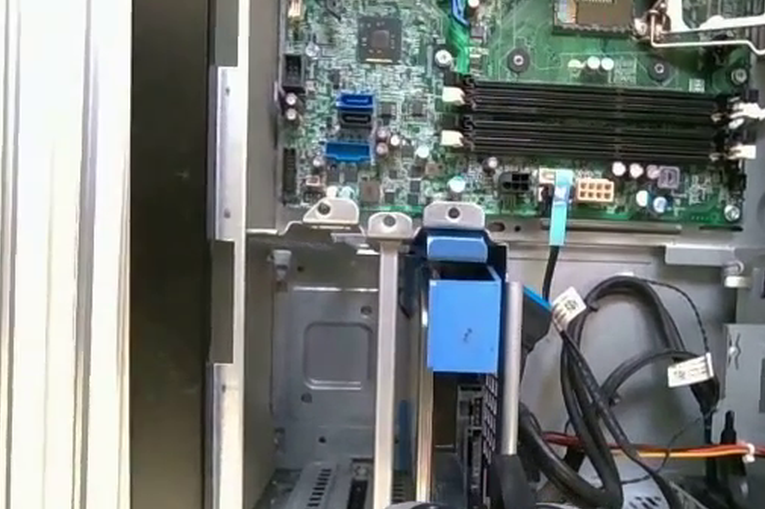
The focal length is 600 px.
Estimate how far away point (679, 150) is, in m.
0.309
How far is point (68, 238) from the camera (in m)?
0.314
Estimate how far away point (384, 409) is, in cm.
17.5
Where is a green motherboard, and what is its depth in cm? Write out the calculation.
Pixel: (455, 68)
Endpoints: (282, 67), (748, 86)
Apparent size = √((748 - 282)² + (86 - 67)²) = 466 px
Real size ≈ 24.2 cm
Distance = focal length × real size / apparent size = 600 × 24.2 / 466 = 31.2 cm
